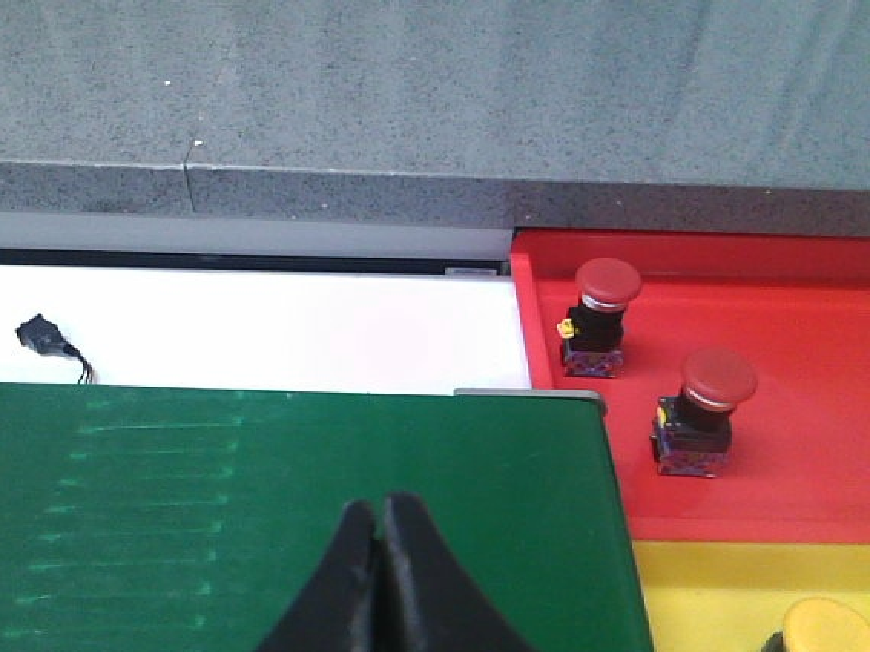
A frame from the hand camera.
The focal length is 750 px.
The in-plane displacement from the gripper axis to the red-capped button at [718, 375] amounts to 178mm right and 79mm down.
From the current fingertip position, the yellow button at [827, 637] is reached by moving 176mm right, 139mm down and 139mm forward.
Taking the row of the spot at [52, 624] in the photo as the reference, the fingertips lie above it.
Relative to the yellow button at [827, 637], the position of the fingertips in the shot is higher.
